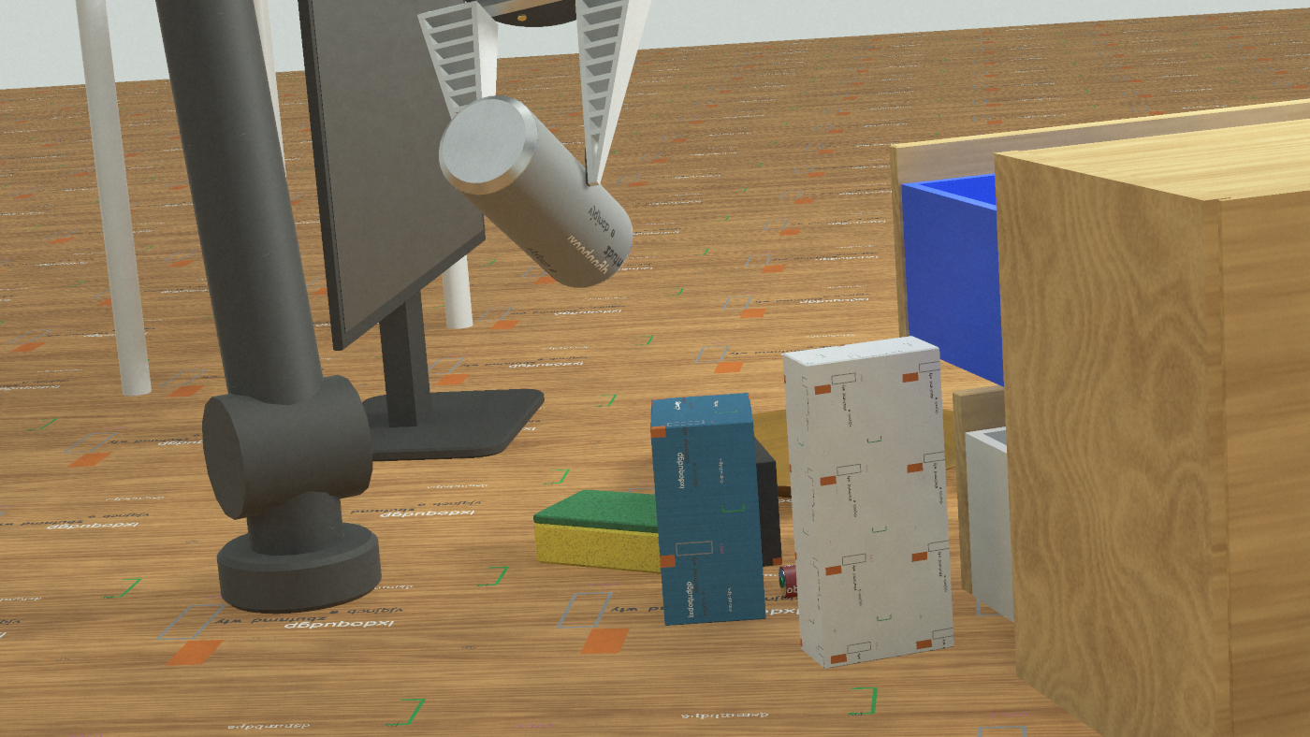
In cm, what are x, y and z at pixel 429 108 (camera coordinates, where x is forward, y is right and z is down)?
(215.2, -20.1, -23.1)

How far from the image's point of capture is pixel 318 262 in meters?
3.116

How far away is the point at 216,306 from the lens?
1.639 metres

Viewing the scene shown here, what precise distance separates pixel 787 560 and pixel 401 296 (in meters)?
0.517

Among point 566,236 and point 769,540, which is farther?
point 769,540

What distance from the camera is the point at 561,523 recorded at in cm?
168.5

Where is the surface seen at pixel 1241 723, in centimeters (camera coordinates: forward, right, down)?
(117.6, 28.4, 17.2)

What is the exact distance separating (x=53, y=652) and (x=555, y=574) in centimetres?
33.9

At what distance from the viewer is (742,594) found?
1.538m

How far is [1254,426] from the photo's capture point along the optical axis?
1148 mm

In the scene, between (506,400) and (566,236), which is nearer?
(566,236)

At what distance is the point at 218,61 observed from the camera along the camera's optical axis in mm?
1626

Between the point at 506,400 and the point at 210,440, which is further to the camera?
the point at 506,400

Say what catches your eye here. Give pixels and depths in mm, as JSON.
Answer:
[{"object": "can", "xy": [534, 191], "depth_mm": 1192}]

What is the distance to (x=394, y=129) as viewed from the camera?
6.666 feet

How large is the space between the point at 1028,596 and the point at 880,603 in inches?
4.12

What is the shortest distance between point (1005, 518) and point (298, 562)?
0.482 metres

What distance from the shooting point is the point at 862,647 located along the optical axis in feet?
4.740
